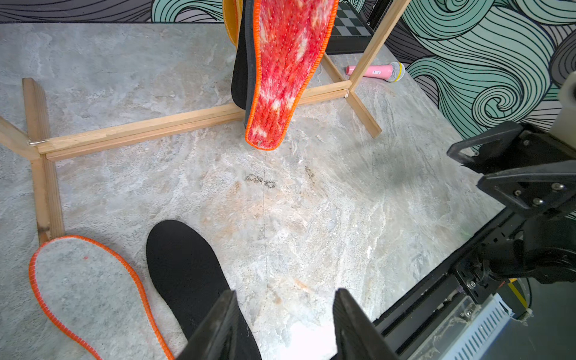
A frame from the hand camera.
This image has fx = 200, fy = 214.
For an observer opposite the camera and looking at it, does the pale orange-edged insole at <83, 289> appear to the right of the black insole at <184, 265>?
yes

Turning the picture a quarter turn clockwise, is the pale orange-edged insole at <83, 289> then below or above the black insole at <184, 265>?
above

